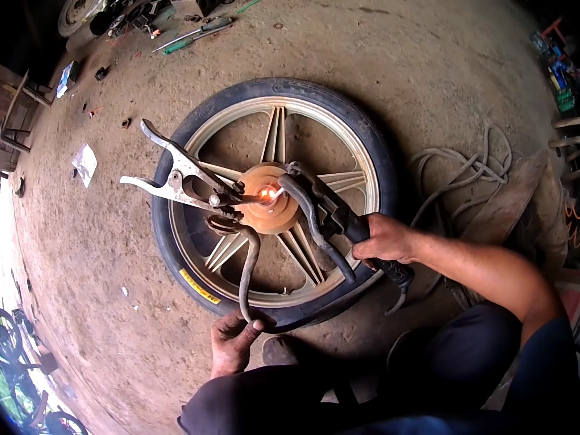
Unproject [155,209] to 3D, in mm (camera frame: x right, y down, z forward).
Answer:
(-316, -17, 459)

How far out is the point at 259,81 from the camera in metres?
0.46

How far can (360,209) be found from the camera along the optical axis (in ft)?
1.68

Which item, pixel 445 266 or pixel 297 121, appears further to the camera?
pixel 297 121

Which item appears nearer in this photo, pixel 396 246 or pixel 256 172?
pixel 396 246

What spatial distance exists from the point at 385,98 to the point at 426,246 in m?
0.45

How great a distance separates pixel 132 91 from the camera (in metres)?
0.56

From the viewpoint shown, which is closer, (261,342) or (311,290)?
(311,290)

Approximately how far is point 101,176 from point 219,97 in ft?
1.67

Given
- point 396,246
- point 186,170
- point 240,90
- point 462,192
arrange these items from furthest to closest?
point 462,192 > point 240,90 > point 396,246 > point 186,170

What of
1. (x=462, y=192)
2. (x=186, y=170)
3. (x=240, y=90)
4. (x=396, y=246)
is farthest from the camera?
(x=462, y=192)

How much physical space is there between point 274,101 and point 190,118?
207 mm

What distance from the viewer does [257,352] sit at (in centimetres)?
52.2

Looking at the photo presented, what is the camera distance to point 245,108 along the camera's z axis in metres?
0.48

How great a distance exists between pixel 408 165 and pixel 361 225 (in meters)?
0.29

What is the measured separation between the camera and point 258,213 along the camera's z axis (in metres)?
0.45

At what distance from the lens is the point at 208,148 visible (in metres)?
0.54

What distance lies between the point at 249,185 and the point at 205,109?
0.23 m

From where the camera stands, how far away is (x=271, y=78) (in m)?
0.46

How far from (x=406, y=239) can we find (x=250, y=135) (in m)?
0.43

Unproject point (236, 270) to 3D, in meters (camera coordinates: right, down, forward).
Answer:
(-0.133, 0.132, 0.532)

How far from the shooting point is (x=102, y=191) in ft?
1.79

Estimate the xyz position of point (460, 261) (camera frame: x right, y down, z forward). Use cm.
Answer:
(24.3, 6.4, 24.6)
